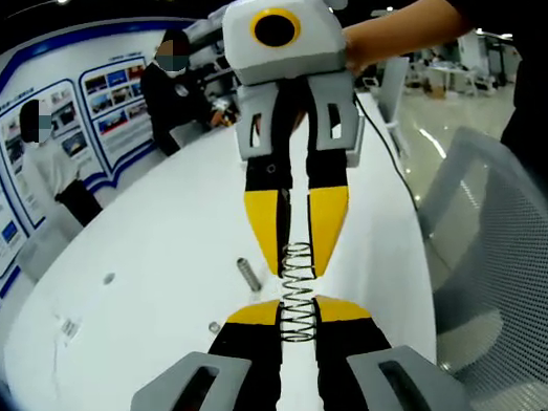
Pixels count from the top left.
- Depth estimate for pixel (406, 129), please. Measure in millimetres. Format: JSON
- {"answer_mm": 2473}
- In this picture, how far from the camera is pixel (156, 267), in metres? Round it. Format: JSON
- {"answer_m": 0.39}
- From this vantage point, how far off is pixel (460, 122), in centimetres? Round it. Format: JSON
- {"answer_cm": 222}
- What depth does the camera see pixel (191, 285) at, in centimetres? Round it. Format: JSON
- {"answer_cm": 33}
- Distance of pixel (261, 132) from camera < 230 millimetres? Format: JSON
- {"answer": true}
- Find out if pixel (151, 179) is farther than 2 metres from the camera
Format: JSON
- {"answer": false}
